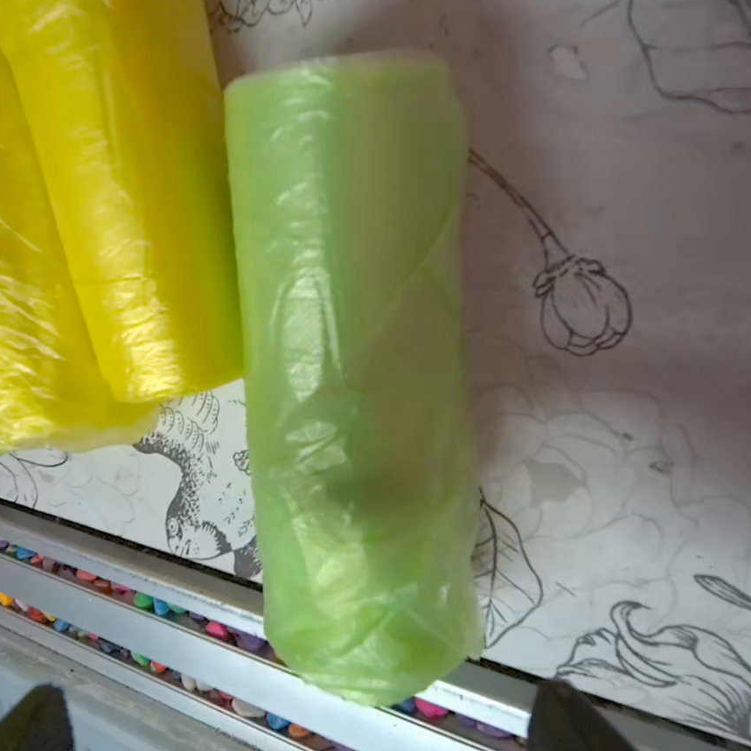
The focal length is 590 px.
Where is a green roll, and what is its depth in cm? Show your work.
Pixel: (344, 134)
Opposite edges: (340, 59), (386, 703)
Span in pixels = √((386 − 340)² + (703 − 59)²) = 646 px
Physical span ≈ 12.6 cm
Distance from the camera = focal length × physical span / span in pixels = 590 × 12.6 / 646 = 11.5 cm
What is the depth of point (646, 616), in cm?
14.7
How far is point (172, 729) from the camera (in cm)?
24.6
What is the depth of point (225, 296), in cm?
14.8
